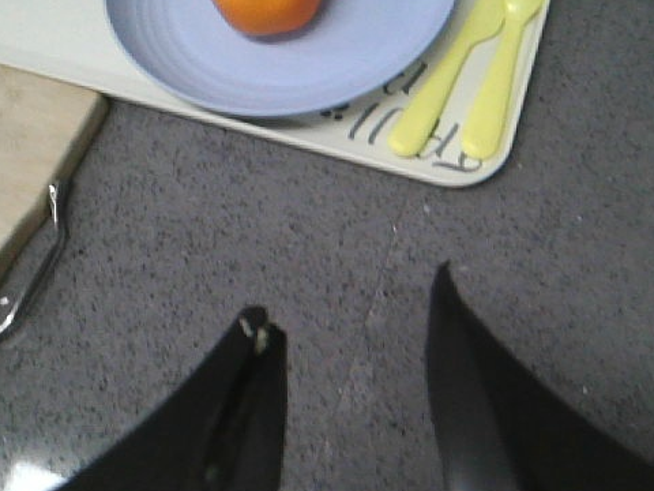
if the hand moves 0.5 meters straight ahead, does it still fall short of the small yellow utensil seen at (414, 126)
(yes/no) no
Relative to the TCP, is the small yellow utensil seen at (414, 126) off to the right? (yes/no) yes
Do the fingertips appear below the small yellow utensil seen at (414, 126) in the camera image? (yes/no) yes
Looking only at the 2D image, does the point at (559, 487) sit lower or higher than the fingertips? lower
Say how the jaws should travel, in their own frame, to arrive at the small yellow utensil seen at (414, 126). right 0.039 meters, down 0.044 meters, forward 0.279 meters
